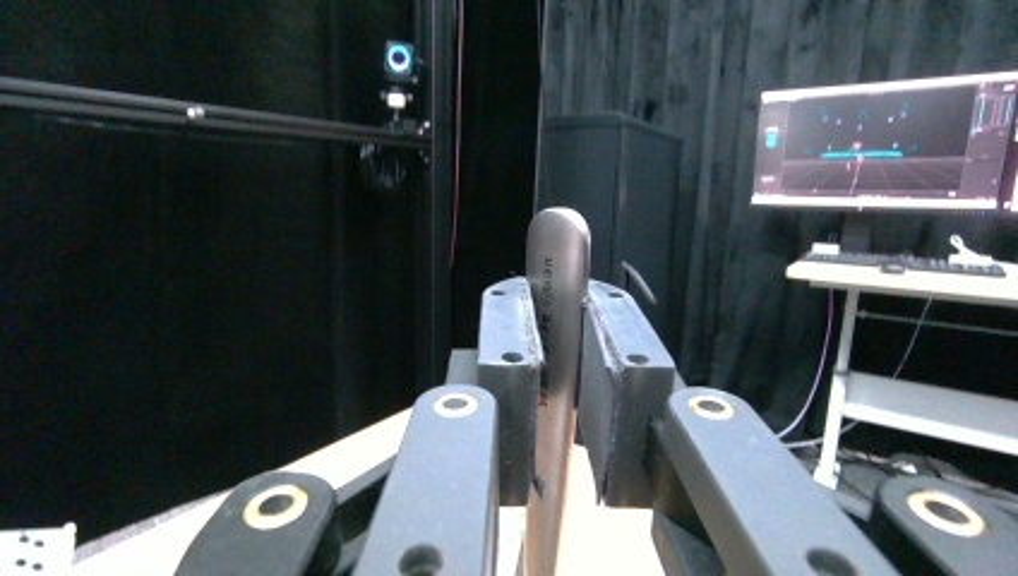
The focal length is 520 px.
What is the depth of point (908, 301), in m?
1.606
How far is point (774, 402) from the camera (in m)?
1.897
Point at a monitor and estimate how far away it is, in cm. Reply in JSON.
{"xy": [903, 145], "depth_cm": 143.9}
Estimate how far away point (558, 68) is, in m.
2.295
